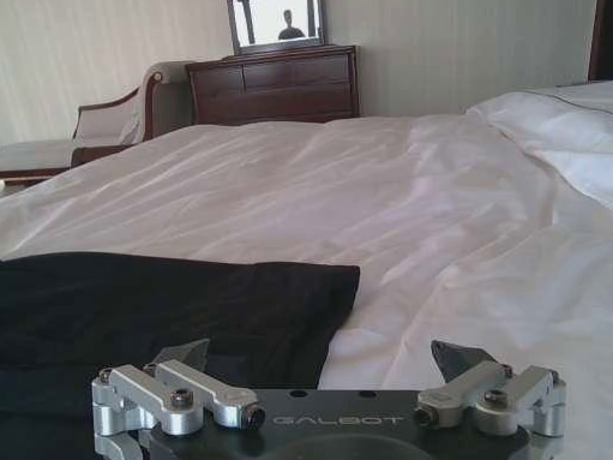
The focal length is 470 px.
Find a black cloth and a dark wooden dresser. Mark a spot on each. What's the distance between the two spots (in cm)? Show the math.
Black cloth: at (18, 333), depth ≈ 45.7 cm
Dark wooden dresser: at (308, 84), depth ≈ 311.0 cm
Gap across the image ≈ 118.5 cm
Depth gap = 311.0 − 45.7 = 265.3 cm
Total distance = √(gap across the image² + depth gap²) = √(118.5² + 265.3²) = 290.6 cm
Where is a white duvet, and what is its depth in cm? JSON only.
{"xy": [516, 228], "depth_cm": 59.2}
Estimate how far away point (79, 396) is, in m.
0.37
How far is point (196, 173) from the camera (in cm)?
105.5
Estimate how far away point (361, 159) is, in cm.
102.7
